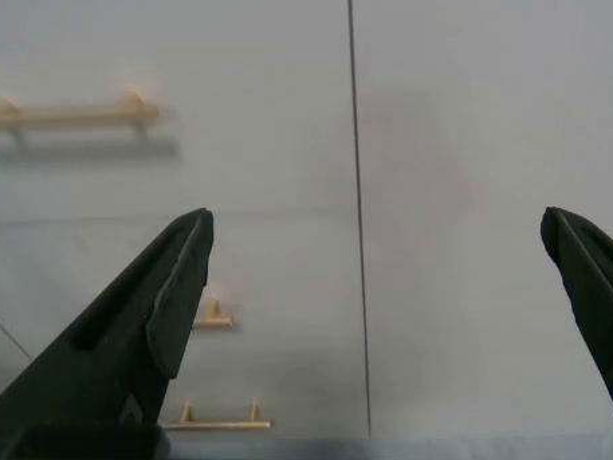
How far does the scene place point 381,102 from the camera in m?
0.31

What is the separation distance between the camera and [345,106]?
0.31 meters

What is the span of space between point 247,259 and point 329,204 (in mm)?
103

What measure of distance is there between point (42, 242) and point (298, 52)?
29.5 centimetres

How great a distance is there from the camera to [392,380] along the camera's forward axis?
1.922 feet

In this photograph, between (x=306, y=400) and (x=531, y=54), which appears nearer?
(x=531, y=54)

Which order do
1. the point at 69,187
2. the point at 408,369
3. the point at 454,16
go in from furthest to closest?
1. the point at 408,369
2. the point at 69,187
3. the point at 454,16

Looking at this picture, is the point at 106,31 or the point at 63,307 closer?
the point at 106,31

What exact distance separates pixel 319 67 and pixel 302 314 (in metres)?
0.28

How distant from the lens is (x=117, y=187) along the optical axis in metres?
0.37

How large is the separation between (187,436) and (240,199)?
1.760 feet

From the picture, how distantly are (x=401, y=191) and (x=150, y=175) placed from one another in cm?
20.4

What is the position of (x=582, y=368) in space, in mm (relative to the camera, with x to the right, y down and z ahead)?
(379, 190, 564)

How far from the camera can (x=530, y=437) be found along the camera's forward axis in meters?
0.70

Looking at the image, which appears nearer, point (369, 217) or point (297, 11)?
point (297, 11)

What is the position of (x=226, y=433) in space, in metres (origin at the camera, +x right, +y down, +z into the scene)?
(-0.131, 0.335, 0.728)

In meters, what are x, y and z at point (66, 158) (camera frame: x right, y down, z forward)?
(-0.183, -0.055, 0.352)

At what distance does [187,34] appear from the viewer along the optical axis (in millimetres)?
281

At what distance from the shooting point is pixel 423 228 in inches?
15.51

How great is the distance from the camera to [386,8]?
0.871ft

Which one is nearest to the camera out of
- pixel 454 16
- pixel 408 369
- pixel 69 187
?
pixel 454 16

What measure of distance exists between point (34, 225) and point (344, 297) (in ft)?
0.96

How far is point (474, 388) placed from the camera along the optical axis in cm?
59.9
